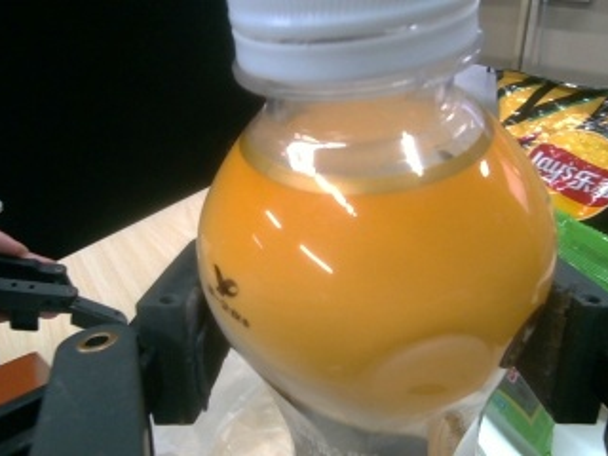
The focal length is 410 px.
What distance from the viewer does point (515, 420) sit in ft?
0.90

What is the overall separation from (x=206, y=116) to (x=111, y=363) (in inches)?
48.57

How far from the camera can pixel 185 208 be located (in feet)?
1.93

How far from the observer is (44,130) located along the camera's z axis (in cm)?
96.1

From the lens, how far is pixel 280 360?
63mm

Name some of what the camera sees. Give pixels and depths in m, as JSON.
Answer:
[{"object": "bottle", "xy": [377, 257], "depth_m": 0.057}]

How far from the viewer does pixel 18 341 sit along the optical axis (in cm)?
44.0

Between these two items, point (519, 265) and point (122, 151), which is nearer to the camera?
point (519, 265)

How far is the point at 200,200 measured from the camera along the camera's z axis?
60.0 cm

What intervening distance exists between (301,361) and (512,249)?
0.04 meters

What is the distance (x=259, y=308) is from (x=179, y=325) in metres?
0.02

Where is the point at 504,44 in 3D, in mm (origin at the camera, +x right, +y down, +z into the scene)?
(778, -711, 1558)

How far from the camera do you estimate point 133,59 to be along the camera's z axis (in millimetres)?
1027

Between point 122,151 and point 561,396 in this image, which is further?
point 122,151

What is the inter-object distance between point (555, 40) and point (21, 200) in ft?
5.65

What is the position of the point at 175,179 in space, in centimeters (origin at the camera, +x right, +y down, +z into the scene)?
(-37.6, -14.3, 123.2)

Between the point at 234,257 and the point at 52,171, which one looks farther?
the point at 52,171

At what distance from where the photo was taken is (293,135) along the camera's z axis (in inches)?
2.39
